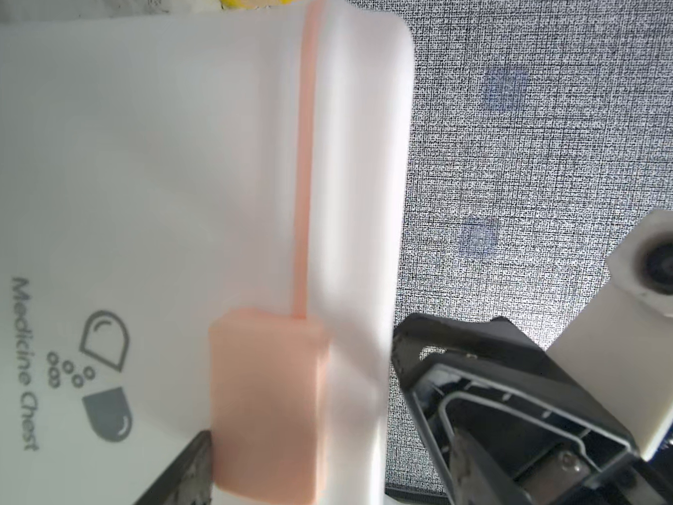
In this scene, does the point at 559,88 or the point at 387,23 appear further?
the point at 559,88

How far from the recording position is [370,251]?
8.2cm

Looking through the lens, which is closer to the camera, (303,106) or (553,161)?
(303,106)

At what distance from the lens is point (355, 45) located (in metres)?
0.075

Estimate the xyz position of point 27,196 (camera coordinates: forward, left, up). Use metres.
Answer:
(0.093, 0.089, 0.015)

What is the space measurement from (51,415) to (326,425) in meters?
0.090

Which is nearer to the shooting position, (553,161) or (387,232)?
(387,232)

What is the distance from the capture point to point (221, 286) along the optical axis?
0.282ft

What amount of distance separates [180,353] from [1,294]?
62 mm

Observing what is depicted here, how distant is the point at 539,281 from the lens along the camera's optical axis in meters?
0.585

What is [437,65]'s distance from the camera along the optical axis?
559 mm

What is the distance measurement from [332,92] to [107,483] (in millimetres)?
128

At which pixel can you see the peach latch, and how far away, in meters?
[270,409], 0.081 meters

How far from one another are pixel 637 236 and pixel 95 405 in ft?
0.633

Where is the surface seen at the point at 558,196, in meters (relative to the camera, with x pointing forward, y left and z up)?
(0.564, -0.370, 0.088)

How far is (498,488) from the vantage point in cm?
7.1

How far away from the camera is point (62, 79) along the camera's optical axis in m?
0.087

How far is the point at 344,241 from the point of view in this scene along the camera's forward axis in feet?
0.264
